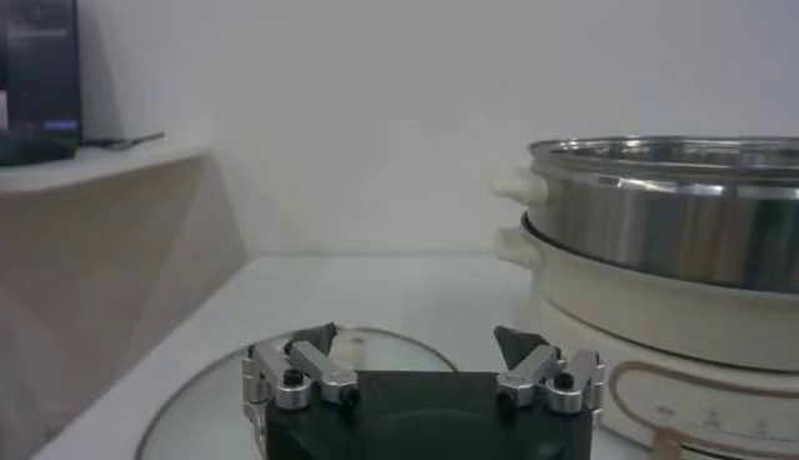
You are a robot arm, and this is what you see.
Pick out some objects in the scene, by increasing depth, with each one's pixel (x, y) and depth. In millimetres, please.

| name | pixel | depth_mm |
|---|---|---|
| stainless steel steamer pot | [722, 211] | 253 |
| white electric cooker | [676, 260] | 273 |
| glass pot lid | [204, 419] | 378 |
| black monitor | [40, 101] | 683 |
| black cable | [102, 143] | 722 |

